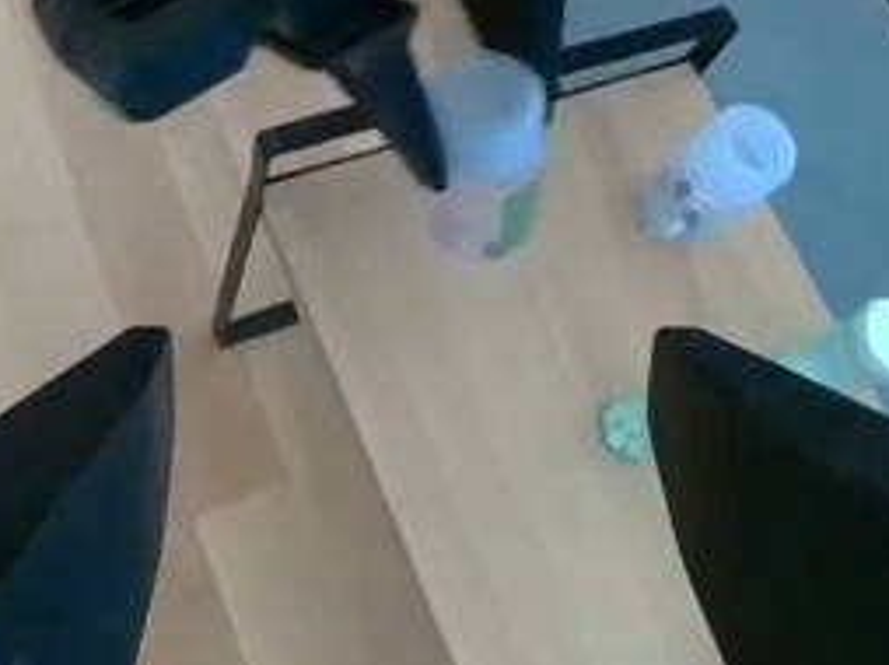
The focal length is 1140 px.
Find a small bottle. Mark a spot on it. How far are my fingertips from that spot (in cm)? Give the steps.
Where the fingertips would meet: pixel (399, 388), depth ≈ 10.9 cm
Small bottle: pixel (484, 96), depth ≈ 30.0 cm
Forward = object depth − fingertip depth = 30.0 − 10.9 = 19.1 cm
Right of the fingertips ≈ 4.1 cm
Down from the fingertips ≈ -4.4 cm
Straight-line distance = √(forward² + right² + down²) = √(19.1² + 4.1² + (-4.4)²) = 20.0 cm
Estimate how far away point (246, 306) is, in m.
0.547
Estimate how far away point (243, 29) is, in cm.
23.6
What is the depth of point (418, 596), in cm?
37.7
